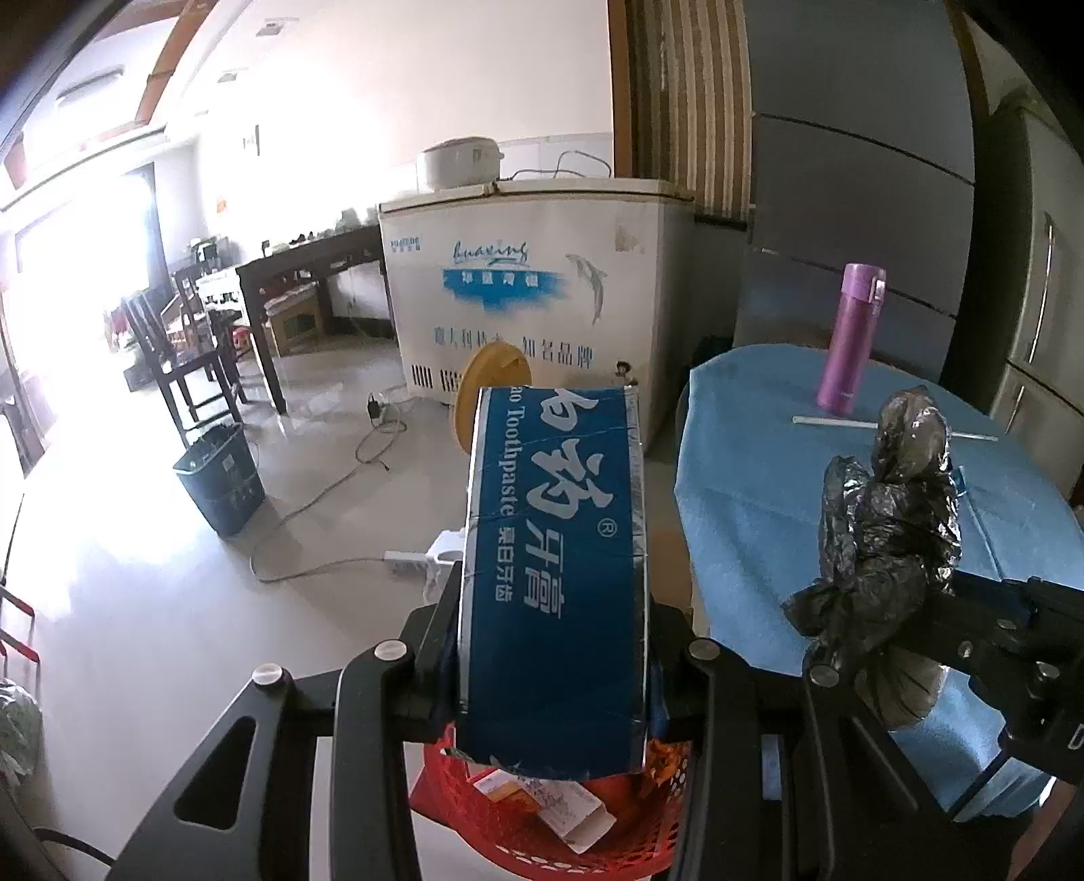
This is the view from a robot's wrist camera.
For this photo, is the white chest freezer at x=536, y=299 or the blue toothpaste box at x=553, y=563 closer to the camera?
Weighing the white chest freezer at x=536, y=299 against the blue toothpaste box at x=553, y=563 for camera distance, the nearer is the blue toothpaste box.
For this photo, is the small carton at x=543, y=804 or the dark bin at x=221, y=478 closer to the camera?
Weighing the small carton at x=543, y=804 against the dark bin at x=221, y=478 for camera distance, the nearer is the small carton.
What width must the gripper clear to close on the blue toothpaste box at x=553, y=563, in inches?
The real width of the blue toothpaste box at x=553, y=563 is roughly 1.6 in.
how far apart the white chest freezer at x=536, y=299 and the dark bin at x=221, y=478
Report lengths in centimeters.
The direct distance between the white chest freezer at x=536, y=299 and the dark bin at x=221, y=478 works out to 113.9 cm.
